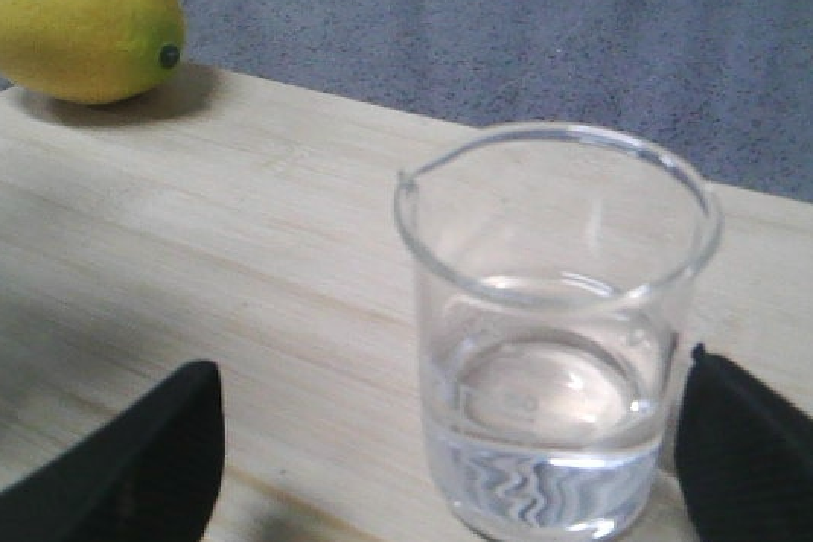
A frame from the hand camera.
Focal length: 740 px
Measured from the fingertips, the lemon is 7.8 inches away.
